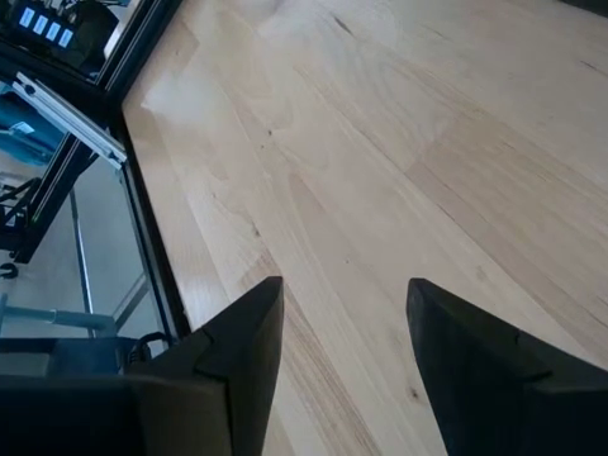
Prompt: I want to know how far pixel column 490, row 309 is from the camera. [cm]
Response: Estimated at 16.7 centimeters.

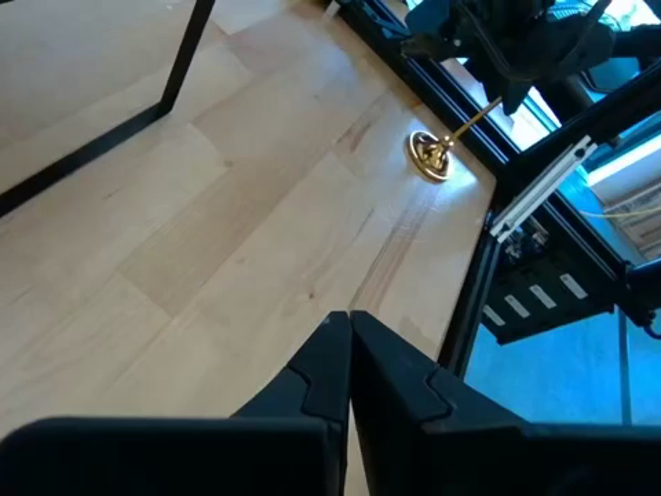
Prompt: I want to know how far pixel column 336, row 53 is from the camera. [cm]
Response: Estimated at 51.0 centimeters.

